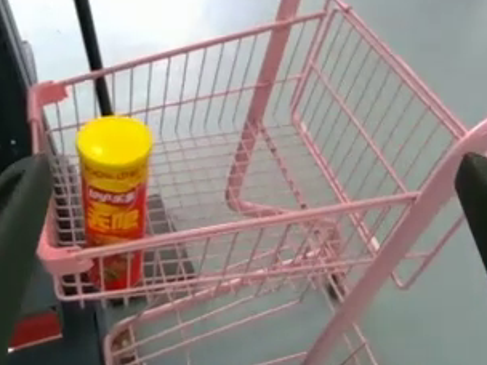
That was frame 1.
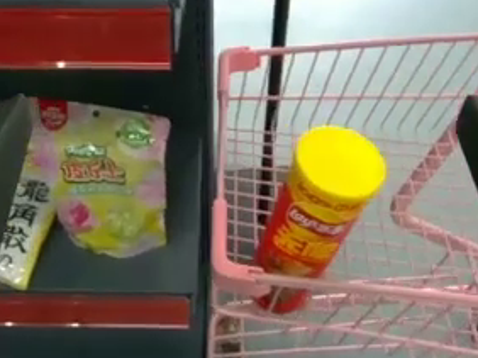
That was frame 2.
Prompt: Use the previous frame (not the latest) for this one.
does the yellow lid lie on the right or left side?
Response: left

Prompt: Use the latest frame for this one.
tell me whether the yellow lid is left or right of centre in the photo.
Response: right

